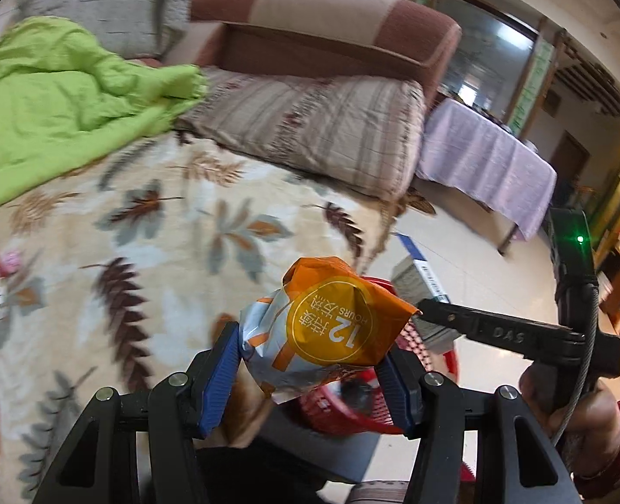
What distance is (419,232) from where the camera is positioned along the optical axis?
145.1 cm

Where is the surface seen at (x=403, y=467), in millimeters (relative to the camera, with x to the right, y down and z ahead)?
(258, 587, 517)

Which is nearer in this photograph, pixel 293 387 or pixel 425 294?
pixel 293 387

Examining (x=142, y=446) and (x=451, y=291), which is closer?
(x=142, y=446)

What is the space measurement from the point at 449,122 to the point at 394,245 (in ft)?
3.225

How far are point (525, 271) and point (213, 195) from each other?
2192 mm

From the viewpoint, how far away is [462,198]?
2200 millimetres

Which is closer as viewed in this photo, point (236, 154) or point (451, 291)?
point (236, 154)

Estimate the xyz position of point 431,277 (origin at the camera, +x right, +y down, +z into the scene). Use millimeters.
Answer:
(112, 23, 227)

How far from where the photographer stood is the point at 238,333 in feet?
0.361

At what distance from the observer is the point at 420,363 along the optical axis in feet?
0.280

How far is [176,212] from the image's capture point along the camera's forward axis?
37.0 cm

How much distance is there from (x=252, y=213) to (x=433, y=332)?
312mm

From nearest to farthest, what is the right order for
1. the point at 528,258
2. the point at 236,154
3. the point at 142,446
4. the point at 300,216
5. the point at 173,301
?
the point at 142,446, the point at 173,301, the point at 300,216, the point at 236,154, the point at 528,258

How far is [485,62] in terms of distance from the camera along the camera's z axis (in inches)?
85.95

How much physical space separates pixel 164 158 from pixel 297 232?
33.8 cm

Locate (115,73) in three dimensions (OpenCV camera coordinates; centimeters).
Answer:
(-50.2, -47.1, 43.5)

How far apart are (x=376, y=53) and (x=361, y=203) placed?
0.414 meters

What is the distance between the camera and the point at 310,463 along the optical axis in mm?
301

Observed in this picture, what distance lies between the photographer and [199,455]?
0.163 m

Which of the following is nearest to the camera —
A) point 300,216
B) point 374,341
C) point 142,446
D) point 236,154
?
point 374,341

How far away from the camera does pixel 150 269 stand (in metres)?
0.276

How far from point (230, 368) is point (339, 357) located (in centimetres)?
4.3
